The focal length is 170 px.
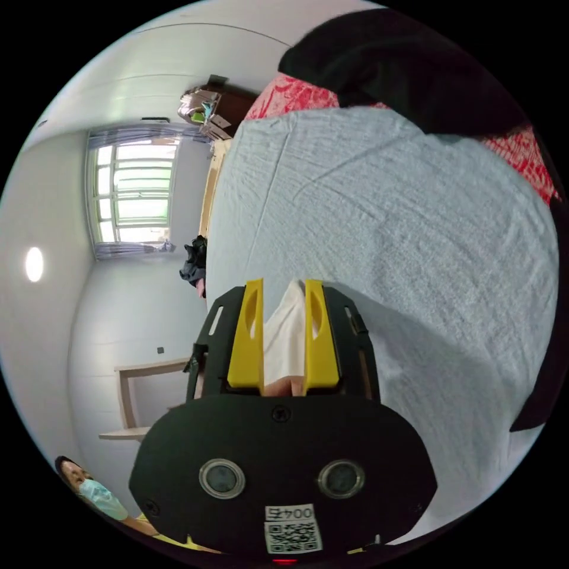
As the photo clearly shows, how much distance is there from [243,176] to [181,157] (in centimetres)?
389.1

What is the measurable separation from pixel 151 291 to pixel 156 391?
218.5 cm

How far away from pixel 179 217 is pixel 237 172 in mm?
4071

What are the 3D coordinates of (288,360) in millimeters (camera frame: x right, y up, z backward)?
(5, -116, -259)

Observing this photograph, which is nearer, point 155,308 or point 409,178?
point 409,178

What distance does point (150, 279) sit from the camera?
10.618 feet

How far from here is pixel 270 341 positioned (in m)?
0.305

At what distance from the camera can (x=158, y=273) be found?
341.8cm

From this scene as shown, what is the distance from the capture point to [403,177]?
0.112m

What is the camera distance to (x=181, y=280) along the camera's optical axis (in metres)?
3.564

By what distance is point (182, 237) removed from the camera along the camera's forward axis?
3724 mm

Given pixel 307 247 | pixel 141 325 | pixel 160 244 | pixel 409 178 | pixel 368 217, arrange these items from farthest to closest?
pixel 160 244 → pixel 141 325 → pixel 307 247 → pixel 368 217 → pixel 409 178

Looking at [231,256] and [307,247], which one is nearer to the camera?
[307,247]

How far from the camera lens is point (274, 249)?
30.1 cm

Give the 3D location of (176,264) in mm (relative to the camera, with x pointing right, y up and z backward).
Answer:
(-2861, 679, -3774)

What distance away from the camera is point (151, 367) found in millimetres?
2193

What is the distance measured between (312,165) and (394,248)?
0.171 metres

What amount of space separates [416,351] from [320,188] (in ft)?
0.729

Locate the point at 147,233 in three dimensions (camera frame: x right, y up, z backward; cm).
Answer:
(-358.1, 145.1, -326.9)

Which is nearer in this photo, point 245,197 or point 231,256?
point 245,197

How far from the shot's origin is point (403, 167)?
0.356ft

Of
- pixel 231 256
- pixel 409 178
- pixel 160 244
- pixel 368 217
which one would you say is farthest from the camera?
pixel 160 244

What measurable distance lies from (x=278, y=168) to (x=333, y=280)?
24.1cm
